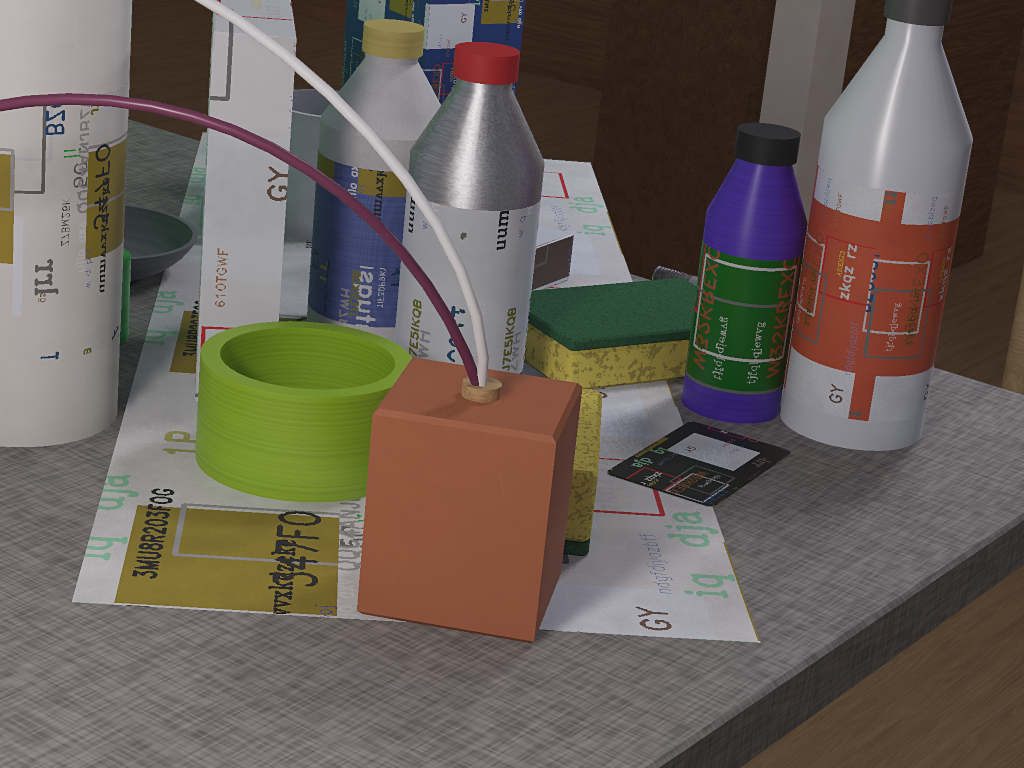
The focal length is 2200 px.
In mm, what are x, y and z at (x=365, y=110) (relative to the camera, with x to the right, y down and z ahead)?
(-71, -133, 1069)

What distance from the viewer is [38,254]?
926mm

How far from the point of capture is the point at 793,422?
3.488ft

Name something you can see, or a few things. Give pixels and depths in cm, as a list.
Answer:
- bottle [747,282]: 104.0 cm
- box [245,172]: 98.5 cm

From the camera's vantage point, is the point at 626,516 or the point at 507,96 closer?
the point at 626,516

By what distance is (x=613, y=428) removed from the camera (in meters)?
1.043

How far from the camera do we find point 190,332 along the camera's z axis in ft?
3.641

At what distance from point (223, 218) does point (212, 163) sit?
0.026 metres

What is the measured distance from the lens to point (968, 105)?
11.825ft

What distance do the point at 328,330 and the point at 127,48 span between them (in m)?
0.154

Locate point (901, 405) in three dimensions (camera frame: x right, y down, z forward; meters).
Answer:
(0.185, 0.010, 1.045)

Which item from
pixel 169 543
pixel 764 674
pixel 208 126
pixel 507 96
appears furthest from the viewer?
pixel 507 96

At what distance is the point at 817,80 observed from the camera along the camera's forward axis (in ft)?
10.284

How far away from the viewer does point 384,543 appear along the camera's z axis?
824mm

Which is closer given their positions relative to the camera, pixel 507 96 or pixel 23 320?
pixel 23 320

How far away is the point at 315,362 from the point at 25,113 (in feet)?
0.579

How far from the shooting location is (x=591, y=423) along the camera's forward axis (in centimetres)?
94.3

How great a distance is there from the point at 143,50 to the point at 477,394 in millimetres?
4018
